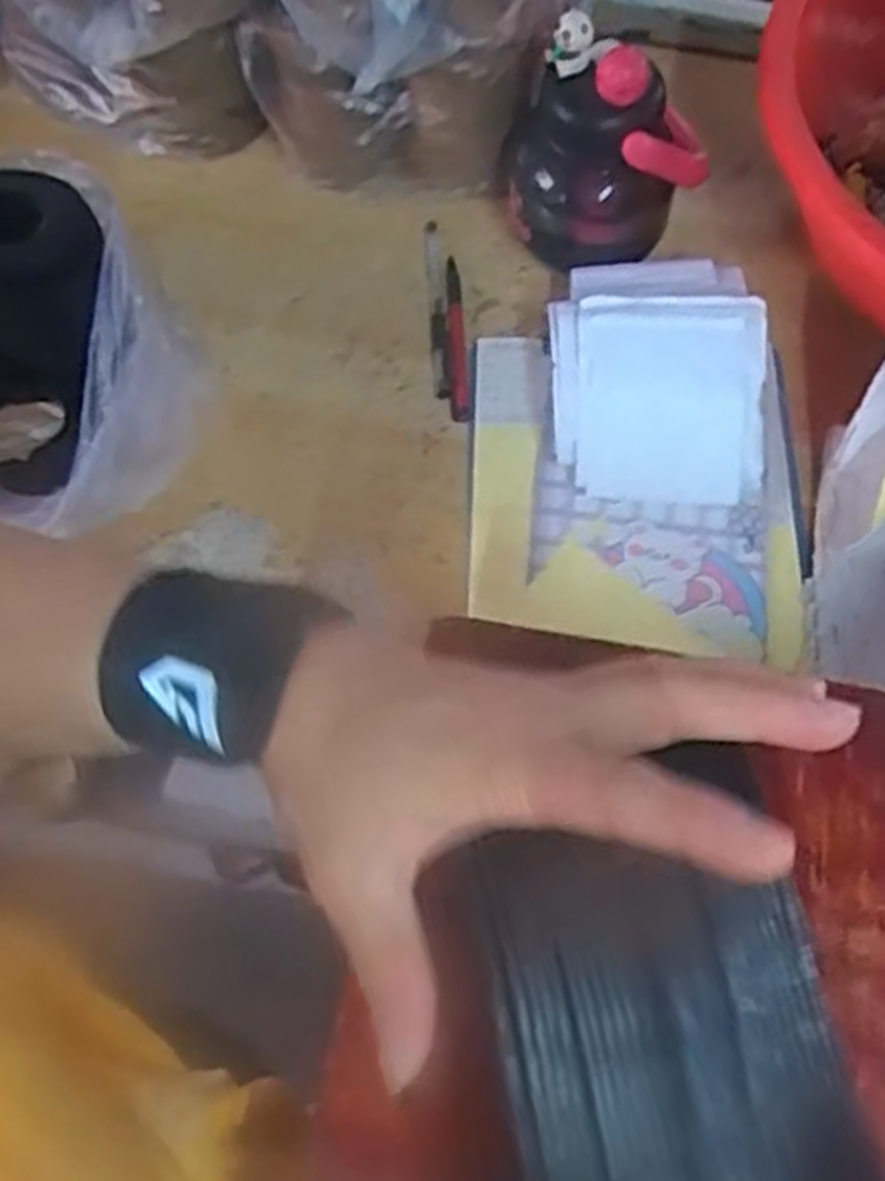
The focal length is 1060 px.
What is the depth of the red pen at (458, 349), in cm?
71.6
